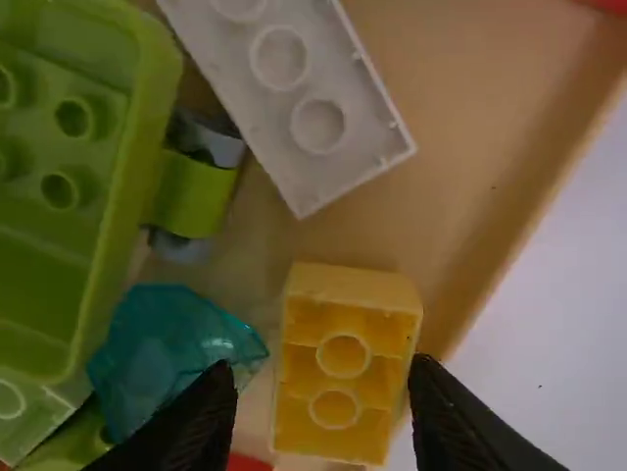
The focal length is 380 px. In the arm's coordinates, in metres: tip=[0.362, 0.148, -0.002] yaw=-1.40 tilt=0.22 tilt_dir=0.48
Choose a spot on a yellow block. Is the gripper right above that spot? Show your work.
Yellow block: at (344, 384)
Where the gripper would land: (323, 378)
Gap right in the image: about 0.005 m
Gap up in the image: about -0.001 m
Image right, in the arm's axes = (cos(yaw), sin(yaw)) = (cos(-1.40), sin(-1.40)) = (0.170, -0.985)
Image up, in the arm's axes = (-sin(yaw), cos(yaw)) = (0.985, 0.170)
Move = gap right * image right + gap up * image up = 0.005 * (0.170, -0.985) + (-0.001) * (0.985, 0.170) = (0.000, -0.005) m
Goal = tip + move = (0.362, 0.148) + (0.000, -0.005) = (0.362, 0.143) m
Length of the move = sqrt(0.000^2 + (-0.005)^2) = 0.005 m
Lined up (within 0.02 m)? 0.005 < 0.02, so yes
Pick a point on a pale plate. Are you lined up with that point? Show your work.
Pale plate: at (293, 88)
Where the gripper would land: (323, 378)
Gap right in the image: about -0.007 m
Gap up in the image: about 0.068 m
Image right, in the arm's axes = (cos(yaw), sin(yaw)) = (cos(-1.40), sin(-1.40)) = (0.170, -0.985)
Image up, in the arm's axes = (-sin(yaw), cos(yaw)) = (0.985, 0.170)
Move = gap right * image right + gap up * image up = -0.007 * (0.170, -0.985) + 0.068 * (0.985, 0.170) = (0.066, 0.018) m
Goal = tip + move = (0.362, 0.148) + (0.066, 0.018) = (0.428, 0.166) m
Length of the move = sqrt(0.066^2 + 0.018^2) = 0.068 m
Lined up (within 0.02 m)? 0.068 >= 0.02, so no
